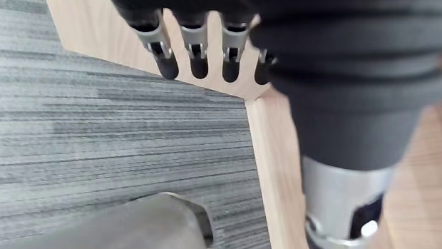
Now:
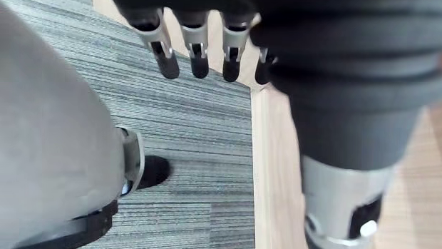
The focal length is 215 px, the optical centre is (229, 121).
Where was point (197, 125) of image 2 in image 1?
[195, 149]
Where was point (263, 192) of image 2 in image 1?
[274, 207]
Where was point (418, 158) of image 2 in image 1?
[424, 145]
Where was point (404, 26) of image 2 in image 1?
on the gripper
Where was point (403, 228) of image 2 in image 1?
[418, 217]
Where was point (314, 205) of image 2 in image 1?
on the gripper
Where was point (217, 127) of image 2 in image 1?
[215, 146]
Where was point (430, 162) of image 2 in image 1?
[437, 149]
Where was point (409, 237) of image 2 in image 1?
[425, 225]
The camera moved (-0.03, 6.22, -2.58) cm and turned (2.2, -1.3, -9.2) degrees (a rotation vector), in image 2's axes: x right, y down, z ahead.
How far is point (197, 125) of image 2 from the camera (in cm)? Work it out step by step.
Same point in image 1: (195, 149)
Lens distortion: small
Without the rotation = (195, 149) rotated by (-2.2, 1.3, 9.2) degrees = (195, 152)
Parallax in y = 152 - 125 = 27 px
Pixels from centre = 152 - 121 = 31 px
Depth = (focal length * move down - pixels from centre * move ahead) / parallax = (215 * 6.22 - 31 * (-2.58)) / 27 = (1337.3 - (-79.98)) / 27 = 1417.28 / 27 = 52.5 cm
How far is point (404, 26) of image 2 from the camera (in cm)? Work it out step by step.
Same point in image 1: it moves with the camera, so can't triangulate
Depth by eye ~ 3.5 cm
